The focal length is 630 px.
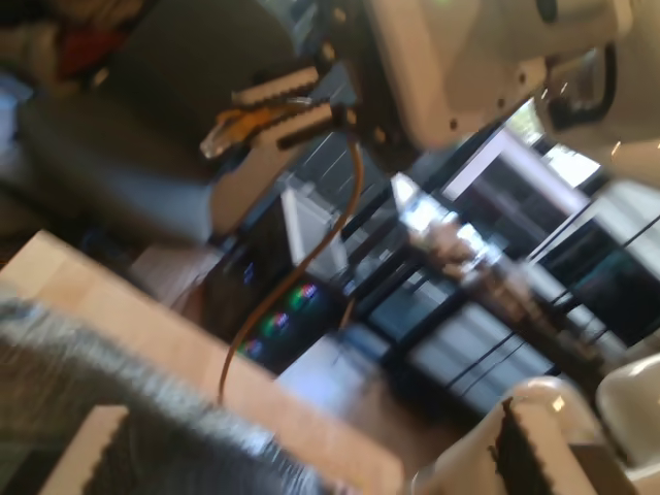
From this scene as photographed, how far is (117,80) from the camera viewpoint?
168.1cm

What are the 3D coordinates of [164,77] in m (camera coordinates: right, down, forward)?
(-0.440, -0.460, 1.671)

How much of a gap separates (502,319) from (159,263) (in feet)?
4.15

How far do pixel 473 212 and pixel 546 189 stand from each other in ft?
0.88

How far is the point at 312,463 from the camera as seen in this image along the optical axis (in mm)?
801

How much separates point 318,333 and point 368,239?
0.63m

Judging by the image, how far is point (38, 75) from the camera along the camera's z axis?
5.711 feet

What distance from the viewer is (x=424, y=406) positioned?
3063 mm

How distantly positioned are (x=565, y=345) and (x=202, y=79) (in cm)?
168.2

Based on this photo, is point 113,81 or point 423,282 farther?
point 423,282

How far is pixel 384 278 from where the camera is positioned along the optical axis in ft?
8.02

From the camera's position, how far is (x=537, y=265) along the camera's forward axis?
2561 mm

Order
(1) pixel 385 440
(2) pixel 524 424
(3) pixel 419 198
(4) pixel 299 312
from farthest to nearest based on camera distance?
(1) pixel 385 440 → (3) pixel 419 198 → (4) pixel 299 312 → (2) pixel 524 424

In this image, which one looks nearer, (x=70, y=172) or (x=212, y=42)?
(x=70, y=172)

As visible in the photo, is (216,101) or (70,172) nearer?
(70,172)

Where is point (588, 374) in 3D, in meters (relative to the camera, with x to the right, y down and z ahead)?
(0.996, 0.475, 2.457)

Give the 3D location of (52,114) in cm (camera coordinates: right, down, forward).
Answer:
(-65.1, -32.0, 148.0)

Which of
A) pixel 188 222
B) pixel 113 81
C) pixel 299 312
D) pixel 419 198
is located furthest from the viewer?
pixel 419 198

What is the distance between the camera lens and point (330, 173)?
10.027 feet

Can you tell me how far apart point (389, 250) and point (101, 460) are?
2386 millimetres

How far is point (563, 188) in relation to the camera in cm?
230.7

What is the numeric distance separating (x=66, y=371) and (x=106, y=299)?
26.1cm

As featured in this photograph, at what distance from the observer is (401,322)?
300.8cm
